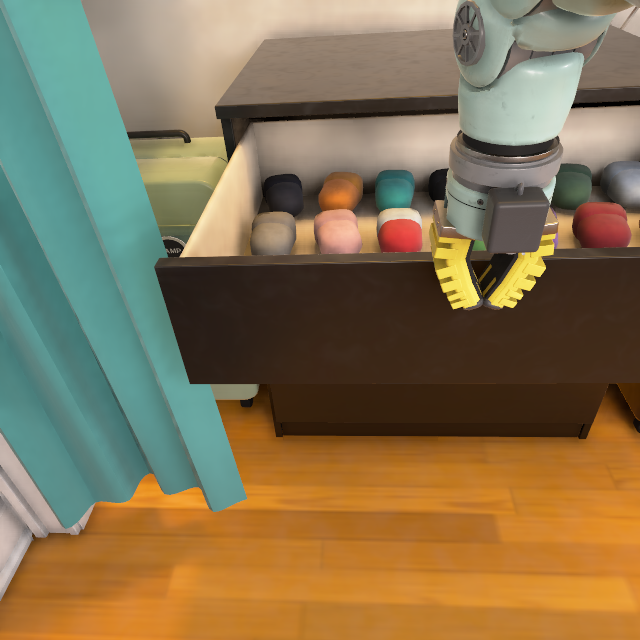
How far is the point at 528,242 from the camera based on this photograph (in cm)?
31.3

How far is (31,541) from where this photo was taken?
0.982 meters

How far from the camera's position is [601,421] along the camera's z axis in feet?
3.696

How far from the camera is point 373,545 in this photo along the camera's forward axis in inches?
36.84

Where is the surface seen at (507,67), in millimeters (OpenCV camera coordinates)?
(99, -134, 271)

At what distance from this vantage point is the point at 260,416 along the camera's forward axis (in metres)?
1.197

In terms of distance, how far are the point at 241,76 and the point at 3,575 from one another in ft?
3.144

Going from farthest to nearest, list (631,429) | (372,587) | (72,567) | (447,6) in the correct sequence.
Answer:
(631,429), (447,6), (72,567), (372,587)

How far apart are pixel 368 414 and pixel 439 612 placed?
1.213ft

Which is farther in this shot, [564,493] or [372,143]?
[564,493]

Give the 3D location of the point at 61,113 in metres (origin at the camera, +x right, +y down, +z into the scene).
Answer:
(-0.239, -0.191, 0.473)

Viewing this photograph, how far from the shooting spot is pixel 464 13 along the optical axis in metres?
0.278

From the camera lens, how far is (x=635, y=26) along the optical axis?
3.363ft

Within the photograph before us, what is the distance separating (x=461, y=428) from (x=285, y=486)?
1.291 feet

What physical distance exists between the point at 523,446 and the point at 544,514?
158mm

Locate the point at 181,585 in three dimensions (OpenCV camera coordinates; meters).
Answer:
(-0.244, 0.468, 0.900)

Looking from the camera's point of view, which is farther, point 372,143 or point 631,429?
point 631,429

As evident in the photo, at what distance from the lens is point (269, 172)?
0.838 meters

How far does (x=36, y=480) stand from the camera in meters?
0.805

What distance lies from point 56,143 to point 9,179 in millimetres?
62

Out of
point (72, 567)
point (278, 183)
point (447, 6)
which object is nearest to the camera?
point (278, 183)

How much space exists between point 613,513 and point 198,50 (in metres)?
1.250
